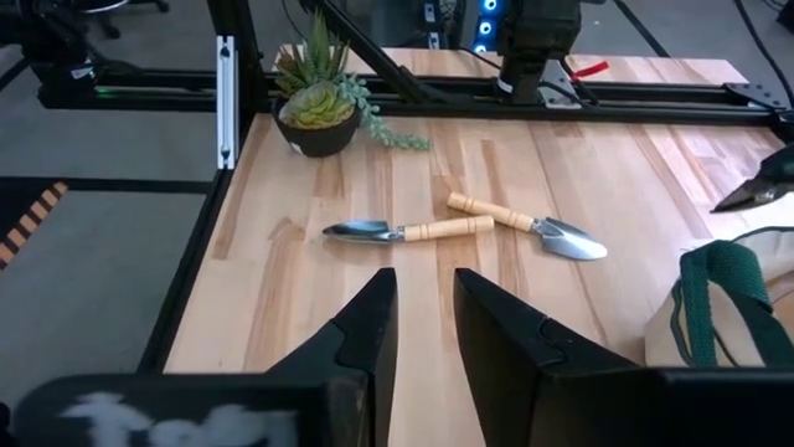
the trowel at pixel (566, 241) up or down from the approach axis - Down
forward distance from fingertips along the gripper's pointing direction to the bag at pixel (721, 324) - 0.104 m
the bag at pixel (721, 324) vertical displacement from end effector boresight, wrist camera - Down 0.085 m
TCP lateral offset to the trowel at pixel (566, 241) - Right 0.165 m
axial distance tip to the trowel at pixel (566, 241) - 0.286 m
